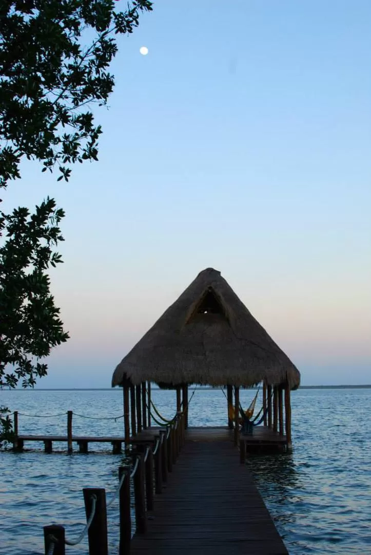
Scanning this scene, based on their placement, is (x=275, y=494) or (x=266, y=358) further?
(x=266, y=358)

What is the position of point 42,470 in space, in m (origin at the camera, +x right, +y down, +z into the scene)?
(-4.83, 6.54, 22.56)

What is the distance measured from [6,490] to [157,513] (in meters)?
11.2

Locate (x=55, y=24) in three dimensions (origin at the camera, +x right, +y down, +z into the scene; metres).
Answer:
(-1.50, -2.91, 7.68)

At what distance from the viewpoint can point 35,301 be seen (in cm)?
738

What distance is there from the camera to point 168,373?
66.0 ft

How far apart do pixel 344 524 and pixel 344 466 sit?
10.9m

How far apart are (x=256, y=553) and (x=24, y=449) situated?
22810mm

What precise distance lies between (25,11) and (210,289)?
15.0 m

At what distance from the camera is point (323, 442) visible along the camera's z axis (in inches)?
1356

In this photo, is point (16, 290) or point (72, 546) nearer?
point (16, 290)

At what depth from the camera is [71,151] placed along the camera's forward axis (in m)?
8.38

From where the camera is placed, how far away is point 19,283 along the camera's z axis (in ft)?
23.6

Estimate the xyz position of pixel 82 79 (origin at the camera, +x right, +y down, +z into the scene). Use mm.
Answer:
(-1376, -2633, 8898)

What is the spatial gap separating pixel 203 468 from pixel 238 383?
20.2 ft

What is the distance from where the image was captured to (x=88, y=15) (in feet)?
28.4

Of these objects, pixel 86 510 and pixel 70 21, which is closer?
pixel 86 510

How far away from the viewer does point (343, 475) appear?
22156mm

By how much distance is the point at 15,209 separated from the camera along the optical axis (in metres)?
7.74

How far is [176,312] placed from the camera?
2239 cm

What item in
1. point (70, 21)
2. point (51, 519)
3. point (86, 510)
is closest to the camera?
point (86, 510)

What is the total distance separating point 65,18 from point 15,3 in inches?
24.7

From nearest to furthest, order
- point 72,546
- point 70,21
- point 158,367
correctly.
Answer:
point 70,21
point 72,546
point 158,367
